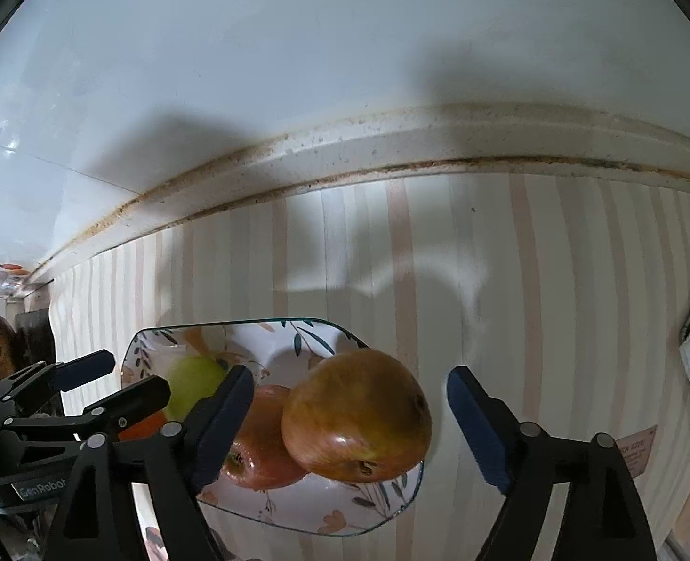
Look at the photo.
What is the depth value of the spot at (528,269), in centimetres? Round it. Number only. 16
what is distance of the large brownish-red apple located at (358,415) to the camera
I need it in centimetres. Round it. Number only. 11
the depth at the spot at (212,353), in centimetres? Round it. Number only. 20
